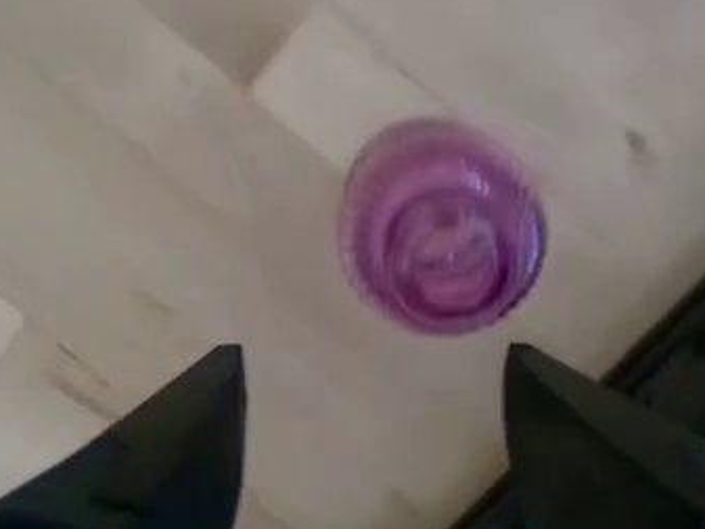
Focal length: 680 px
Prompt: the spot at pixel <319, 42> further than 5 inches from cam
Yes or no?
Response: Yes

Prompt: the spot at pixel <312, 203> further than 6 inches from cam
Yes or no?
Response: Yes

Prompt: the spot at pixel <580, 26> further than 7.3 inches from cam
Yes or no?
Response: Yes

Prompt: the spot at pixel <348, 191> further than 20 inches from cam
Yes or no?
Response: No

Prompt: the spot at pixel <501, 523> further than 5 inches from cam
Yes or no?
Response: Yes

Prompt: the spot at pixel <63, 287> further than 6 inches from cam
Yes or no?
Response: Yes

